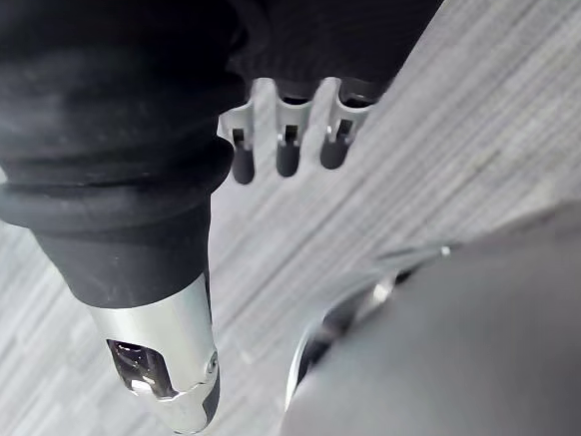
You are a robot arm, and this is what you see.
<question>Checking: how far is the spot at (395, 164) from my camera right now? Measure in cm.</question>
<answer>~59.6 cm</answer>
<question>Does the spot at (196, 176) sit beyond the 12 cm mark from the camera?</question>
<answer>no</answer>
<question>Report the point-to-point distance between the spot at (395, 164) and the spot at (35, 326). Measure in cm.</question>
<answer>~121.0 cm</answer>
